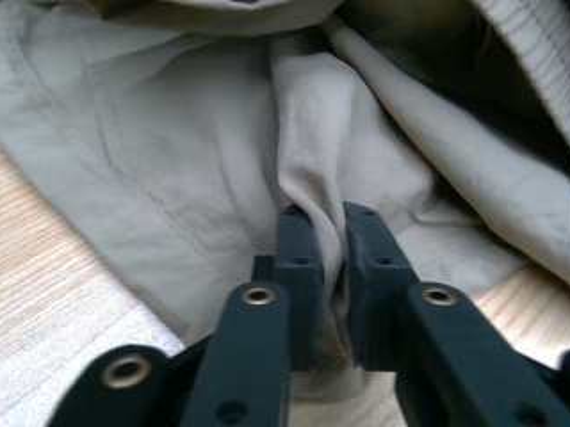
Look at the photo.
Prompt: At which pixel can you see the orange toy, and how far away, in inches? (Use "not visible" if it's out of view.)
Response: not visible

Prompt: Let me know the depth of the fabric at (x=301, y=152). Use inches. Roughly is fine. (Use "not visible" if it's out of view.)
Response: 4

